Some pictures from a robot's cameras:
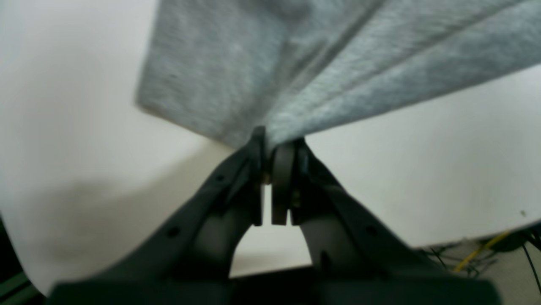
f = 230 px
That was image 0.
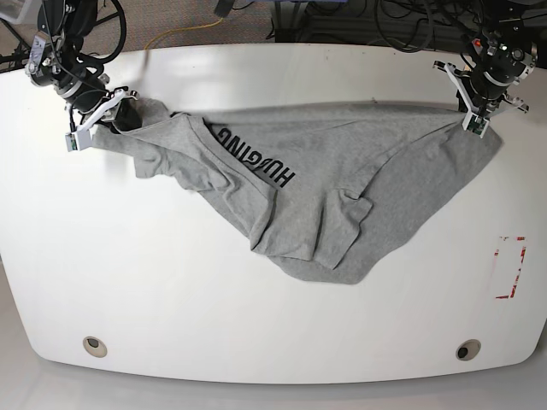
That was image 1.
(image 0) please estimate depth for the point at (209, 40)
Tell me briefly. I'd say 174 millimeters.
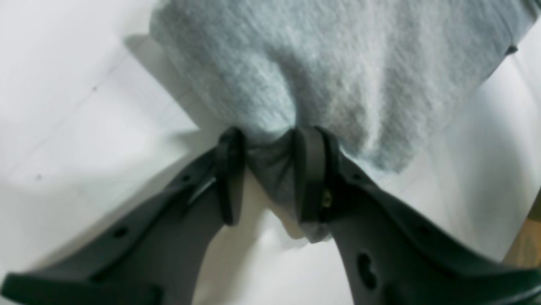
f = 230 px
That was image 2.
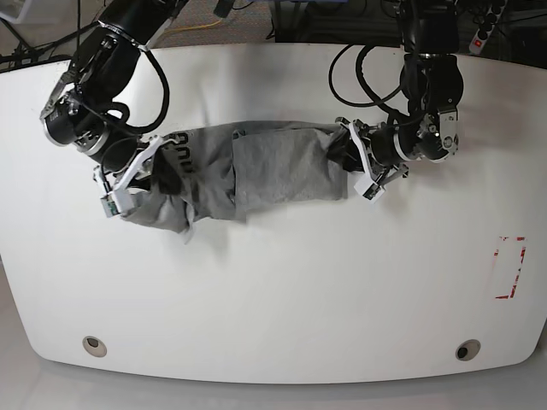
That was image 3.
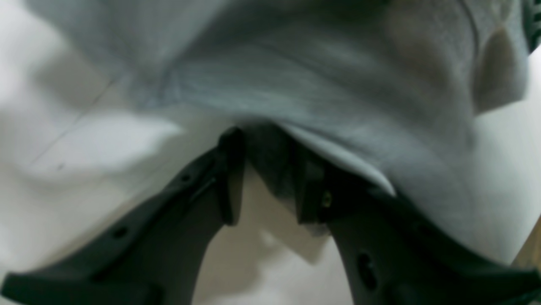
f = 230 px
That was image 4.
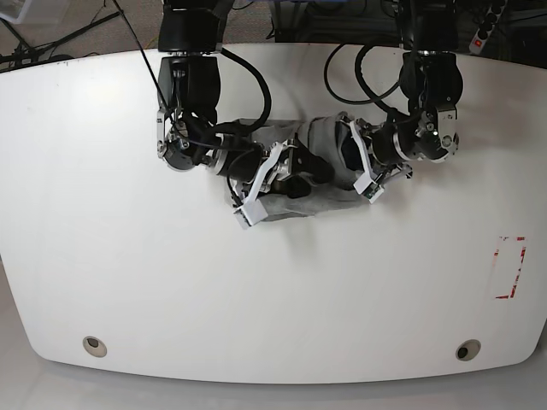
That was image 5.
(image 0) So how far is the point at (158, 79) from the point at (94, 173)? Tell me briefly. 114 millimeters
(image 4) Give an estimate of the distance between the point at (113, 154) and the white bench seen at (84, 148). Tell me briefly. Estimated: 12 millimeters.
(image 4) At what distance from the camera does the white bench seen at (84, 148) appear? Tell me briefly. That's 98 millimeters.
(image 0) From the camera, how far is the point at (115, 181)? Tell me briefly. Its depth is about 216 millimeters.
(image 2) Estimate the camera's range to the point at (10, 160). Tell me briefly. 89 millimeters.
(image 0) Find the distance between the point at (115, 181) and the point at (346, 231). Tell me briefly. About 229 millimeters apart.
